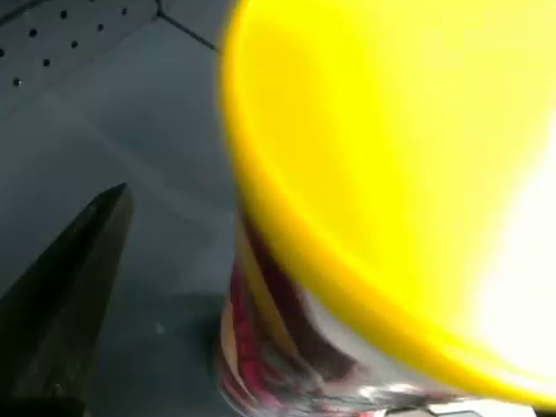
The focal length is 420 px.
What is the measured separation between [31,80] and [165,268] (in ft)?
0.432

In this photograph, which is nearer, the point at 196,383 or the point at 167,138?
the point at 196,383

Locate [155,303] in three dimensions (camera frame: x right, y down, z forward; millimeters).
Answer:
(-63, 48, 208)

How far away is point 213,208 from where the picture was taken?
239mm

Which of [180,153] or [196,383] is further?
[180,153]

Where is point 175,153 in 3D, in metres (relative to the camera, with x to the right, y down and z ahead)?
(-0.062, -0.033, 0.251)

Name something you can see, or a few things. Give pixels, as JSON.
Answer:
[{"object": "can", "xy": [274, 356]}]

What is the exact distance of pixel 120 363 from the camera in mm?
193

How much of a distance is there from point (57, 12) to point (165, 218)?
0.125m

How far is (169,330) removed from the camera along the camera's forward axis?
0.204 meters

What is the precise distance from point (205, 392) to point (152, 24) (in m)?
0.243

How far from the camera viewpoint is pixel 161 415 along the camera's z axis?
0.186m

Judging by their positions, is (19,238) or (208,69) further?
(208,69)

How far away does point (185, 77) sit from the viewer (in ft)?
0.915

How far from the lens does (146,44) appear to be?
285 mm

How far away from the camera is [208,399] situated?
0.193 meters

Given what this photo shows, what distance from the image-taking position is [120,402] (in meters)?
0.185

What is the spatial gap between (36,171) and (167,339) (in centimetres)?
11.9
